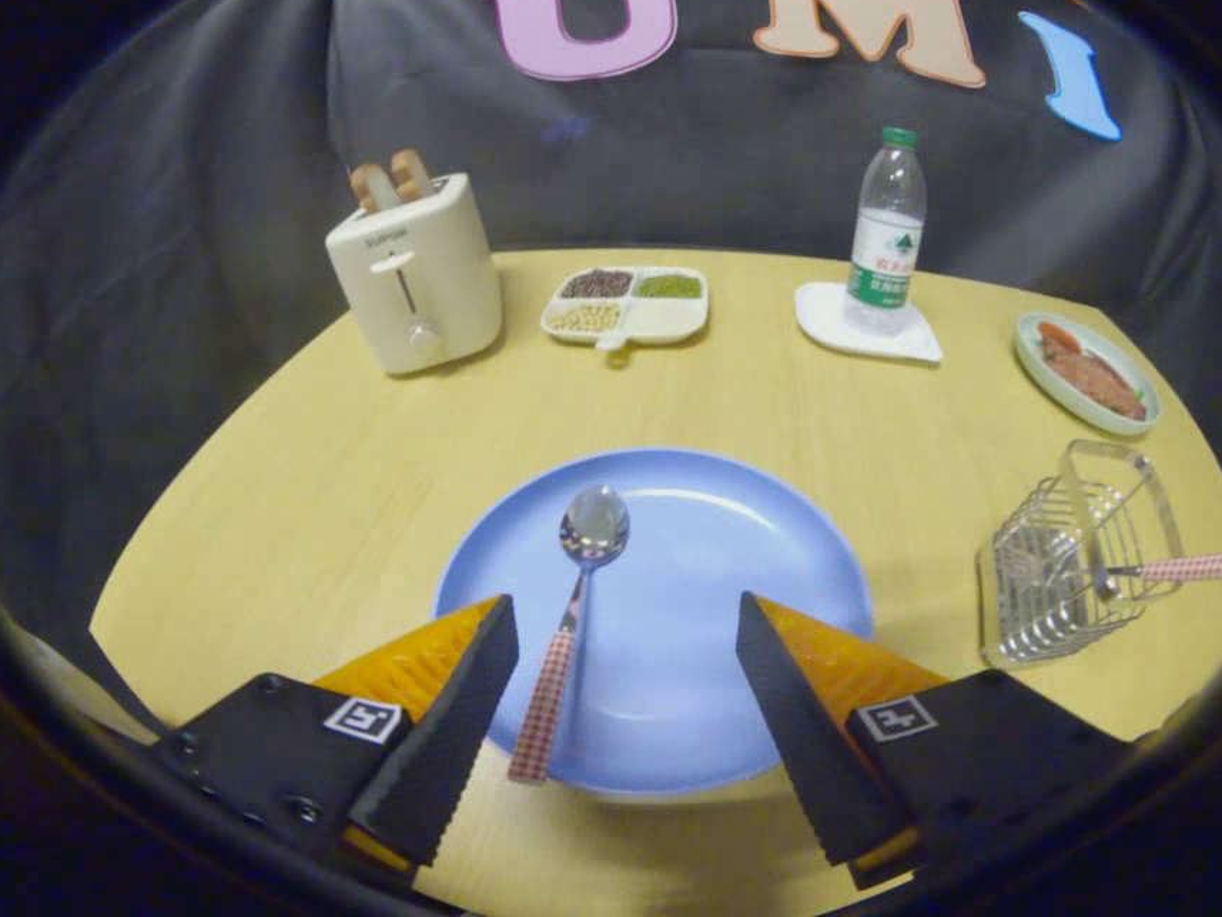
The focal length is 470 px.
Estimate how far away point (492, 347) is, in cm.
44.5
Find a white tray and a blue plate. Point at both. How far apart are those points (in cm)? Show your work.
White tray: pixel (660, 320), depth ≈ 43.3 cm
Blue plate: pixel (660, 733), depth ≈ 16.2 cm
Offset across the image ≈ 26.9 cm
Depth offset = 43.3 - 16.2 = 27.1 cm
Distance = sqrt(offset across the image^2 + depth offset^2) = sqrt(26.9^2 + 27.1^2) = 38.2 cm
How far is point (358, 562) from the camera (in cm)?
25.9
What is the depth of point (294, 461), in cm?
33.8
